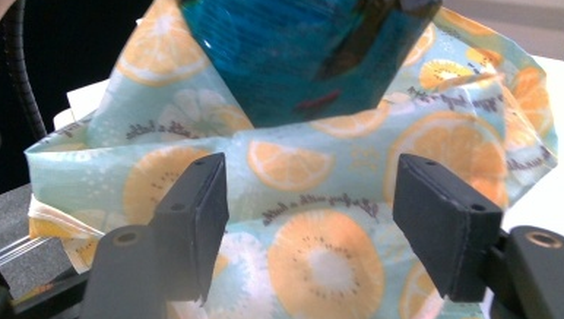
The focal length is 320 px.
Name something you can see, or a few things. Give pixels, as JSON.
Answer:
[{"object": "chip bag", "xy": [303, 47]}, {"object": "cloth bag", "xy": [317, 259]}]

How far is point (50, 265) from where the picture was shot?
1125 millimetres

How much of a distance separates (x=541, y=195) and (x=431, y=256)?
21.8 centimetres

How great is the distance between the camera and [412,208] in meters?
0.091

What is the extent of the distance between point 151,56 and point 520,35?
1565 millimetres

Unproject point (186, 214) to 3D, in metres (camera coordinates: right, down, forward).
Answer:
(-0.020, 0.011, 0.066)

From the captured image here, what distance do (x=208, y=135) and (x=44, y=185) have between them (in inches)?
2.69

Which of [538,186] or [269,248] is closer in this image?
[269,248]

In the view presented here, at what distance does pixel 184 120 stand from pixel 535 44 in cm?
155.6

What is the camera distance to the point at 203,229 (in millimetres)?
73

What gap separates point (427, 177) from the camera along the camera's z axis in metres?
0.086

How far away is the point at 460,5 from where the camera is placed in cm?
135.9

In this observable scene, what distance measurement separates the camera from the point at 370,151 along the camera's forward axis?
146 mm

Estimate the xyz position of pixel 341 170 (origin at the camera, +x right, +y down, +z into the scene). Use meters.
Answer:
(0.027, 0.005, 0.144)

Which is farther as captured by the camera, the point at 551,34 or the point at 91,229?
the point at 551,34

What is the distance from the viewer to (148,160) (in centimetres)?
13.5

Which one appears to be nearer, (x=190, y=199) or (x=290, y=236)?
(x=190, y=199)

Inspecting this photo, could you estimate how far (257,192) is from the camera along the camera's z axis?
0.141 meters
